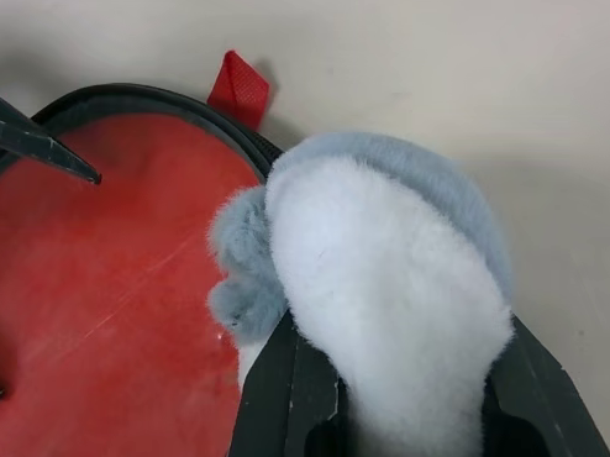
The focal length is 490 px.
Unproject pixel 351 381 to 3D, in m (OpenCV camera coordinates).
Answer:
(0.006, 0.019, 0.062)

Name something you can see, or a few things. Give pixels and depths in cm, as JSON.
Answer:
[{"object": "fluffy grey-white pom-pom", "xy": [371, 282], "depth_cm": 6.2}]

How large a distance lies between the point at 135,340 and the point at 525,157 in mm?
139

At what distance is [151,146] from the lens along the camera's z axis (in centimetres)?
18.1

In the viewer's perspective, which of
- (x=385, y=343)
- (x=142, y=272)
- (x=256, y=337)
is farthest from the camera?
(x=142, y=272)

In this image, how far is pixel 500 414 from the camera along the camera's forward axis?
5.9 centimetres

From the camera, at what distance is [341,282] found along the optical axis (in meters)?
0.06

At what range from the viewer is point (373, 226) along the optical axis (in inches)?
2.50

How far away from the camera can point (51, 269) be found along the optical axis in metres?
0.18

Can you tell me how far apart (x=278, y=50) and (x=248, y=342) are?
0.14m

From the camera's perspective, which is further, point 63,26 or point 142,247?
point 63,26

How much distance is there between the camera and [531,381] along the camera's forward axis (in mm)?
62

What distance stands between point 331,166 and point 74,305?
140mm

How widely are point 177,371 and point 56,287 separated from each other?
2.69 inches

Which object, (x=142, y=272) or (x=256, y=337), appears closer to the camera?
(x=256, y=337)

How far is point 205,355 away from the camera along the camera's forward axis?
0.14 m

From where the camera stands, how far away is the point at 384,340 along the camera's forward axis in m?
0.06

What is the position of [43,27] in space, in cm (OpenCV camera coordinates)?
(-12.8, -9.8, 24.3)
